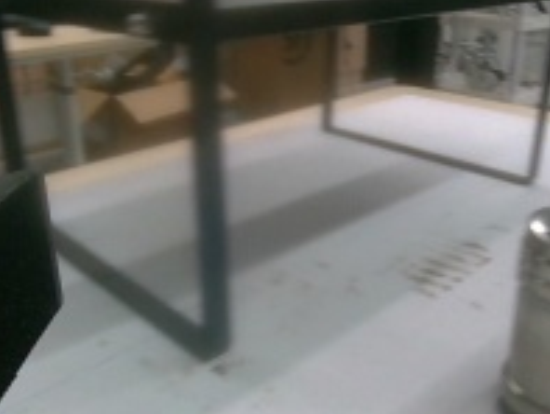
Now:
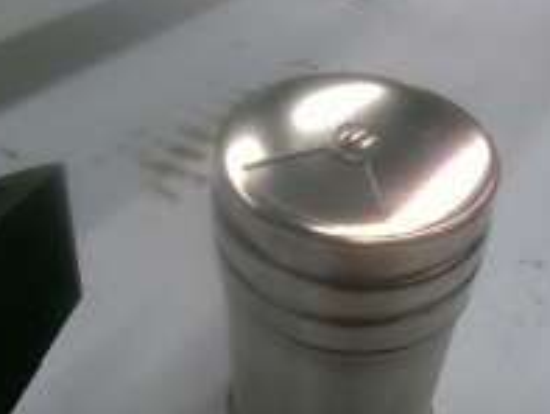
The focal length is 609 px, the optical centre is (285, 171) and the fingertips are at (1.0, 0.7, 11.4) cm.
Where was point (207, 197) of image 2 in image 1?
[453, 295]
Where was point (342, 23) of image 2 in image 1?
[520, 204]
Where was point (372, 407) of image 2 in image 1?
out of view
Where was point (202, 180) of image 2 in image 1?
[447, 287]
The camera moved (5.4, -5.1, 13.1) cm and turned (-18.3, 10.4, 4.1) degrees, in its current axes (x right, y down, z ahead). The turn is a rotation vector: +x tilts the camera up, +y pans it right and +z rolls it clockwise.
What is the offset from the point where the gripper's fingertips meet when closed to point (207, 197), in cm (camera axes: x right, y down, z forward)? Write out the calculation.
In image 1: (453, 295)
Lens distortion: small
With the camera's turn undone = (453, 295) rotated by (18.3, -10.4, -4.1) degrees = (338, 89)
Parallax in x = 338 - 207 = 131 px
Pixels from centre = 338 - 285 = 53 px
Depth = (focal length × move right - pixels from centre × move ahead) / parallax = (609 × 5.4 - 53 × 13.1) / 131 = (3288.6 - 694.3) / 131 = 2594.3 / 131 = 19.8 cm
Right of the camera = (x - centre x) × depth / focal length = (207 - 285) × 19.8 / 609 = -2.5 cm
Down from the camera = (y - centre y) × depth / focal length = (197 - 171) × 19.8 / 609 = 0.8 cm
Offset = (right, down, depth) - fingertips = (-2.5, 0.8, 19.8) - (1.0, 0.7, 11.4) = (-3.5, 0.1, 8.4) cm
Between the fingers? no
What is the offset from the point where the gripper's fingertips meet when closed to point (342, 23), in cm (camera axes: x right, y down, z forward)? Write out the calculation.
In image 1: (520, 204)
Lens distortion: small
With the camera's turn undone = (520, 204) rotated by (18.3, -10.4, -4.1) degrees = (400, -4)
Parallax in x = 400 - 342 = 58 px
Pixels from centre = 400 - 285 = 115 px
Depth = (focal length × move right - pixels from centre × move ahead) / parallax = (609 × 5.4 - 115 × 13.1) / 58 = (3288.6 - 1506.5) / 58 = 1782.1 / 58 = 30.7 cm
Right of the camera = (x - centre x) × depth / focal length = (342 - 285) × 30.7 / 609 = 2.9 cm
Down from the camera = (y - centre y) × depth / focal length = (23 - 171) × 30.7 / 609 = -7.5 cm
Offset = (right, down, depth) - fingertips = (2.9, -7.5, 30.7) - (1.0, 0.7, 11.4) = (1.9, -8.2, 19.3) cm
Between the fingers? no
